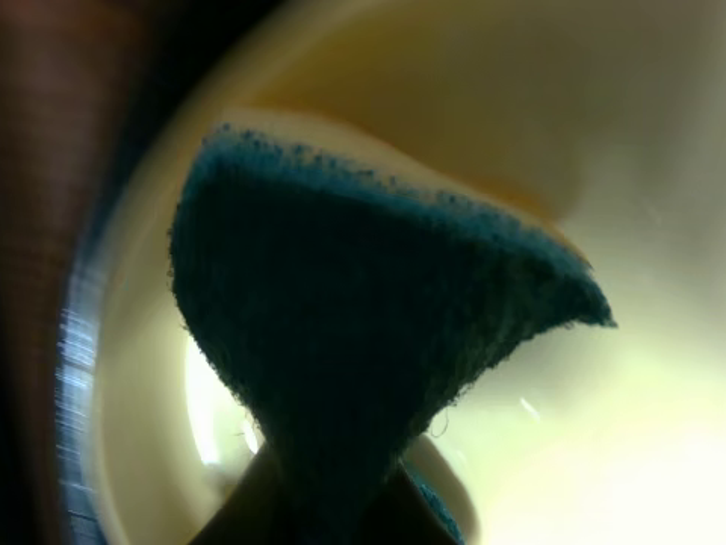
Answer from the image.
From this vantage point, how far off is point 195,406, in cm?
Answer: 10.7 cm
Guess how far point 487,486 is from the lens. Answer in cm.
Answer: 11.5 cm
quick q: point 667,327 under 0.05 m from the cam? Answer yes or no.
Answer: No
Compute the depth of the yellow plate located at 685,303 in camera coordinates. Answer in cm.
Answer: 9.7 cm
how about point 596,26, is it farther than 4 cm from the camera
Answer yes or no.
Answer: Yes
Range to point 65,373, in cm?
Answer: 10.3 cm
